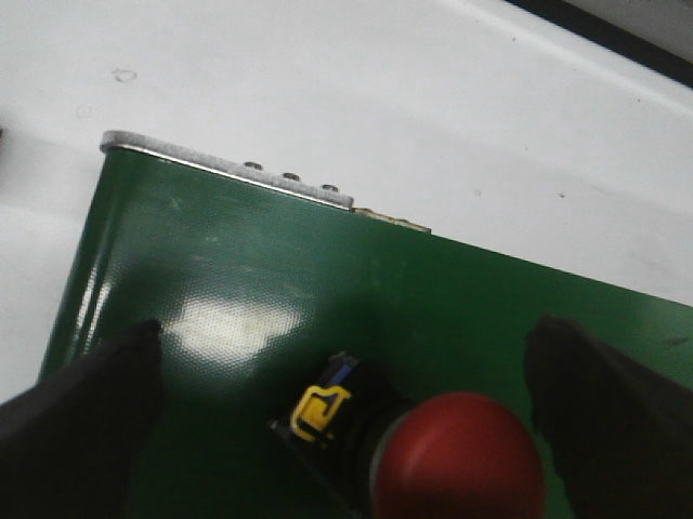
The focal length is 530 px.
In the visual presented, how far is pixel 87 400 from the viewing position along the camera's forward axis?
7.8 centimetres

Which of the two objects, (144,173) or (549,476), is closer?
(144,173)

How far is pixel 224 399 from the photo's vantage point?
16.1 centimetres

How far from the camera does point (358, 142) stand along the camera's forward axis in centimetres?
26.7

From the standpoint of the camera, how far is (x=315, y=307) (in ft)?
0.57

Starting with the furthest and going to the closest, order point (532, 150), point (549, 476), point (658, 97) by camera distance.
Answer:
point (658, 97), point (532, 150), point (549, 476)

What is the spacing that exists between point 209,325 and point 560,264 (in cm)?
21.2

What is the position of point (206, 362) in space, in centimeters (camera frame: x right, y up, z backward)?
(-4.3, -3.8, -16.1)

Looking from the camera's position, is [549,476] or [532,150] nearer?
[549,476]

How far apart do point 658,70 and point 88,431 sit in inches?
15.25

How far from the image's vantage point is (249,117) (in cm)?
24.9

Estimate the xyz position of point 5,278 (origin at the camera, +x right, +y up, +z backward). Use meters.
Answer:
(-0.133, -0.017, -0.208)

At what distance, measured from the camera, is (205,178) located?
16.7cm

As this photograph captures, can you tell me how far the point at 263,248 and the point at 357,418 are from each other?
2.39 inches

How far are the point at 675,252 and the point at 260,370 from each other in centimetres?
28.3

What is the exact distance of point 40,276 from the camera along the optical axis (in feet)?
0.70

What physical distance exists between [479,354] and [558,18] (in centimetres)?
23.3

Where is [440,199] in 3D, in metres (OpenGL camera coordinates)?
(0.049, 0.019, -0.279)

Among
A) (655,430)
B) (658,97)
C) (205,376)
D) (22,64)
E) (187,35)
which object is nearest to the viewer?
(655,430)

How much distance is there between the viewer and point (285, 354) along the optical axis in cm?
16.9

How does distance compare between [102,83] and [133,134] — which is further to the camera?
[102,83]

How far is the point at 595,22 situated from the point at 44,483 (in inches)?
14.22

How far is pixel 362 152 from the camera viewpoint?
26.7cm
